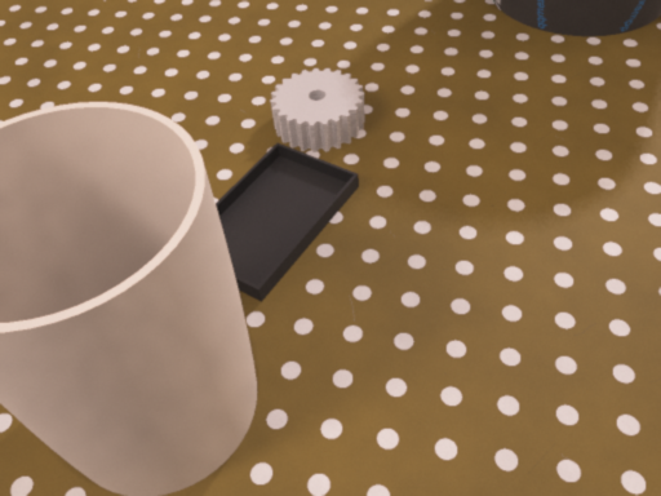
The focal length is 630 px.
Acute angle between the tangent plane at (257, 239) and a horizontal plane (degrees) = 0
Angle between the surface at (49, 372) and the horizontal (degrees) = 90
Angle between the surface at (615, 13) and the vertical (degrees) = 15
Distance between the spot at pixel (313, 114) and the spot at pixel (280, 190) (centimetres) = 4.9
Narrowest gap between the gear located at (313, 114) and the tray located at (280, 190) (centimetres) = 0.9
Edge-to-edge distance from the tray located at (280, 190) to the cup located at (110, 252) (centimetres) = 2.1
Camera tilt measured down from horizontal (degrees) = 49
